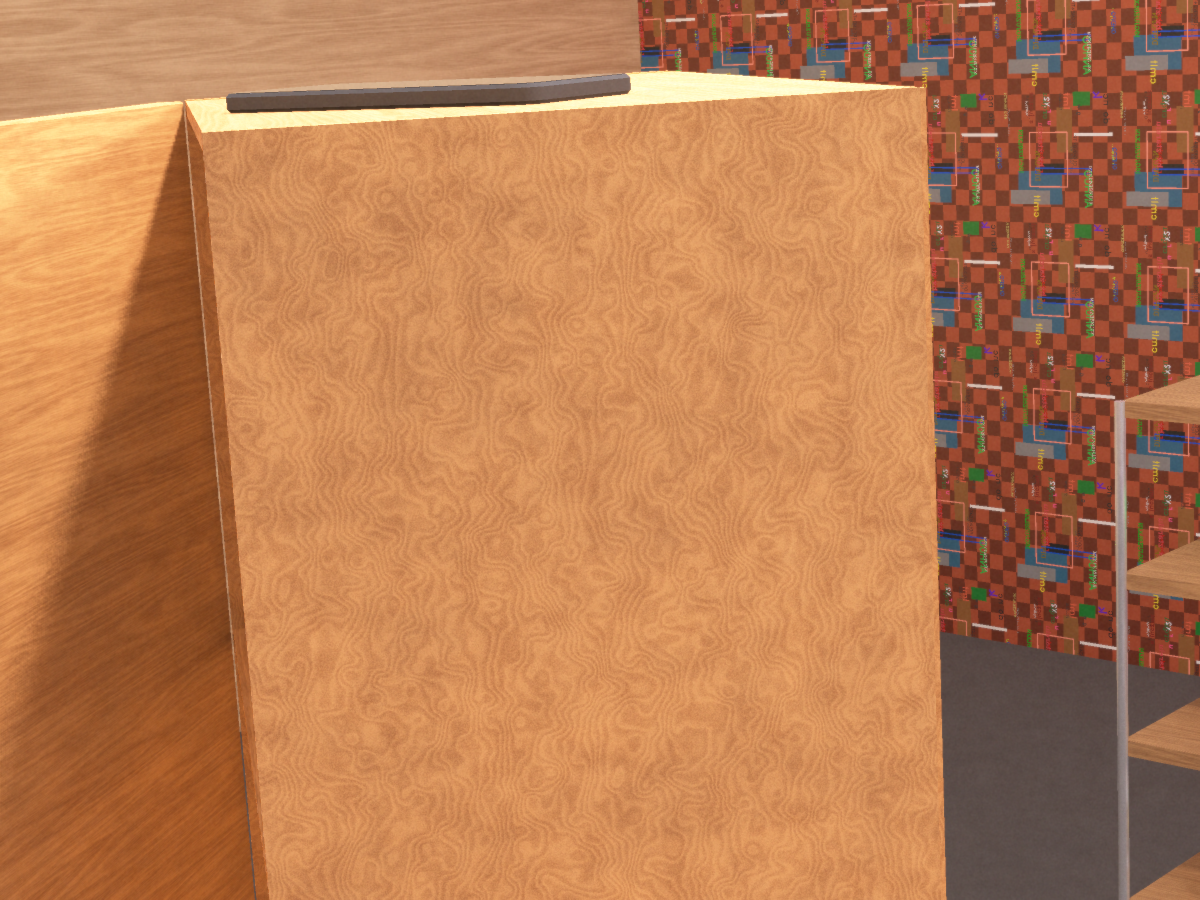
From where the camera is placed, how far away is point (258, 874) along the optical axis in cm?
120.3

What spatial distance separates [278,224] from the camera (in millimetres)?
752

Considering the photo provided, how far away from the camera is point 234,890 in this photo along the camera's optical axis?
3.880 feet

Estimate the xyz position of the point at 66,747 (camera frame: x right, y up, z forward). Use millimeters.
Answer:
(-243, -135, 1004)

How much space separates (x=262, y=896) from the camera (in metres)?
1.206

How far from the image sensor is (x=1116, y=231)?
4090mm

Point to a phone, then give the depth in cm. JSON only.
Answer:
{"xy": [431, 93], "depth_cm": 85.6}

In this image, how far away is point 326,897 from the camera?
79.9 cm

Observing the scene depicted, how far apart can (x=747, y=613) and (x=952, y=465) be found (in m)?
3.679

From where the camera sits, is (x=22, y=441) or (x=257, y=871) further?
(x=257, y=871)

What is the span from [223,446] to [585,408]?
42.0cm

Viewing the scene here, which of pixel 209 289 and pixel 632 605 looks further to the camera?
pixel 209 289

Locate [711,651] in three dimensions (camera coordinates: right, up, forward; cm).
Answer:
(4.1, -7.4, 81.1)

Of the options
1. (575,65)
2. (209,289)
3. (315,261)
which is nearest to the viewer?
(315,261)

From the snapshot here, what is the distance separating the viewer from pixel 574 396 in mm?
783

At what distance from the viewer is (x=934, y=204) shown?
14.265ft

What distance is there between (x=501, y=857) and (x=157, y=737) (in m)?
0.339

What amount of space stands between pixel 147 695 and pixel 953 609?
3544 millimetres
